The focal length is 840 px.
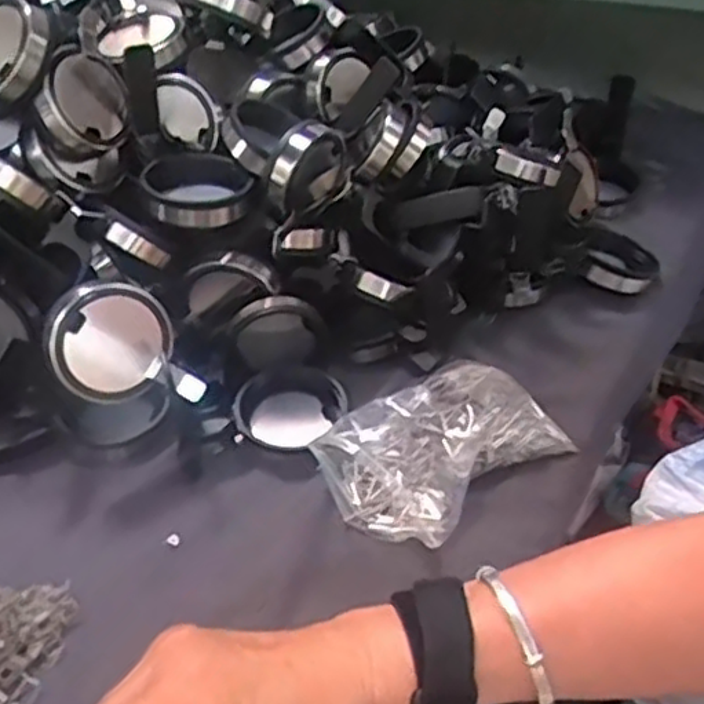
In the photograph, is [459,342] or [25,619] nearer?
[25,619]

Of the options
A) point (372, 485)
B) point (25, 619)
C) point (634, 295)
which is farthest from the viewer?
point (634, 295)

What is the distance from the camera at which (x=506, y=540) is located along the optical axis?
1.564 feet

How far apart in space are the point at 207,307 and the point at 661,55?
506 mm

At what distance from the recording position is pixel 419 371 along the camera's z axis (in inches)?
23.01

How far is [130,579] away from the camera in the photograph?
47.0 cm

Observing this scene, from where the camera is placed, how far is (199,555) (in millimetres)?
479

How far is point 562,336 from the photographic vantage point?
23.75 inches

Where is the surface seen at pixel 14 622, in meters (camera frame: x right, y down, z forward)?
(-0.176, 0.140, 0.443)

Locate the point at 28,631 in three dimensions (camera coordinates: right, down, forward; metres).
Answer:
(-0.168, 0.145, 0.441)

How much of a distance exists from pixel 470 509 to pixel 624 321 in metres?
0.228

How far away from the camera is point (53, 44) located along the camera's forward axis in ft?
1.736

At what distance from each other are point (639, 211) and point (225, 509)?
475 millimetres

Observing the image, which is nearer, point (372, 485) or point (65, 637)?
point (65, 637)

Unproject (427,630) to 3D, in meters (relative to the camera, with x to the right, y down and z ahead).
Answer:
(0.031, 0.113, 0.344)

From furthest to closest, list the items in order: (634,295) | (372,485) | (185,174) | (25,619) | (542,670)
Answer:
(634,295) → (185,174) → (372,485) → (25,619) → (542,670)

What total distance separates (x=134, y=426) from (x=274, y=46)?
335 millimetres

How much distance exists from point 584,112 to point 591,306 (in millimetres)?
254

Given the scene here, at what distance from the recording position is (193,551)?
1.577 ft

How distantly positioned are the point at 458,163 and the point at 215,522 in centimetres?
30.0

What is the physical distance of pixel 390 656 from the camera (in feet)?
1.120

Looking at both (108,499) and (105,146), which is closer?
(108,499)

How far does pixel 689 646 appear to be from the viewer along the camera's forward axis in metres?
0.348
